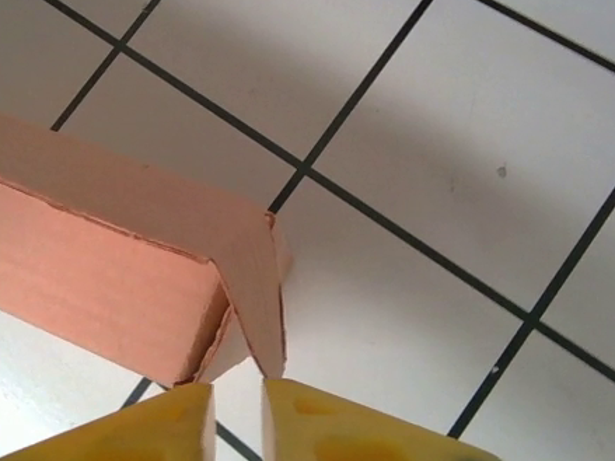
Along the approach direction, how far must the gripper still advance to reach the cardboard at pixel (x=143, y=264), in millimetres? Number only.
48
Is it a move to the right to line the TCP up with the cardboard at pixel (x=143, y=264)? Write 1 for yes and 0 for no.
0
